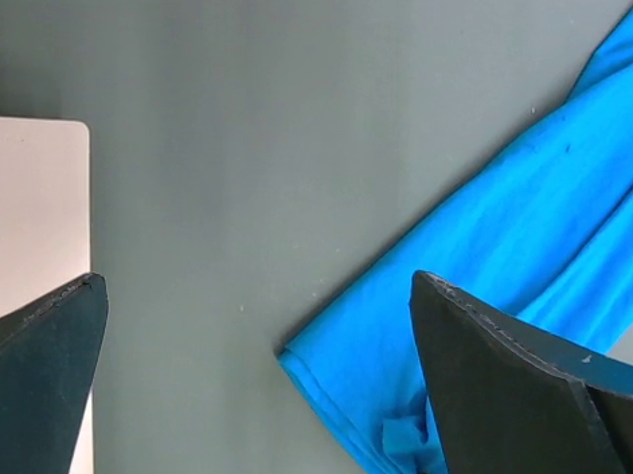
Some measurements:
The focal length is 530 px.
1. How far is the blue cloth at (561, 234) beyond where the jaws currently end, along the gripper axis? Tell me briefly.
15.7 centimetres forward.
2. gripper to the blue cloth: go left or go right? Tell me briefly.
It's right for the blue cloth.
